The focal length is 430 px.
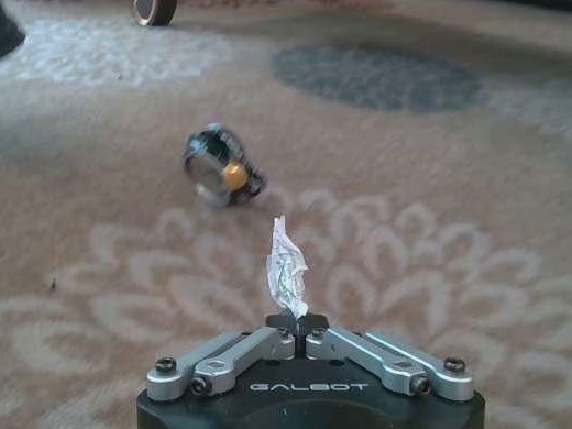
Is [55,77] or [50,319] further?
[55,77]

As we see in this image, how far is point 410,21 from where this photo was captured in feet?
3.771

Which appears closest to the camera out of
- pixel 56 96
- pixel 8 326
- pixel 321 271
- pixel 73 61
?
pixel 8 326

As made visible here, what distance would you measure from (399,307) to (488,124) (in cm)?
39.7

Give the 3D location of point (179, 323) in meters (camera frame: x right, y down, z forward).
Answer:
(-0.068, 0.070, 0.271)

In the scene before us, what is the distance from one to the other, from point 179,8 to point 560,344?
108.3 cm

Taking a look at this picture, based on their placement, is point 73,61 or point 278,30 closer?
point 73,61

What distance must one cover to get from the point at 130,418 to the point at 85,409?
2.4 cm

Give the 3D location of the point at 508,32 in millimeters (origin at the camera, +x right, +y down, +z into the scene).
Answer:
(574, -470, 1129)

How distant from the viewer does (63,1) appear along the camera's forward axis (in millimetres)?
1041

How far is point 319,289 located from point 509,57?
0.838 meters

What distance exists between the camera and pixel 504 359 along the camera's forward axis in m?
0.269

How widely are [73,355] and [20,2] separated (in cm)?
107.1

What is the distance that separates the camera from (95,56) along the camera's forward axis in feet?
2.306

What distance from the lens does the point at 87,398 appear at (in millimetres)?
224

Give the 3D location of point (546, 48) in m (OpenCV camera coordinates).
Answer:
(0.595, -0.380, 1.003)

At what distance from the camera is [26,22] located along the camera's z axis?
0.845 meters

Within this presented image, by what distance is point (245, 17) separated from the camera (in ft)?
3.412

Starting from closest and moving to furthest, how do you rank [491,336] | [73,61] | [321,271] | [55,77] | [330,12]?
[491,336]
[321,271]
[55,77]
[73,61]
[330,12]

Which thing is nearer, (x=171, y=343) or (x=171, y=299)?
(x=171, y=343)

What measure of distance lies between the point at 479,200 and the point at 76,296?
363 mm

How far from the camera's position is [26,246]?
31.5 cm

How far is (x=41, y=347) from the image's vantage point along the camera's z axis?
0.247 metres
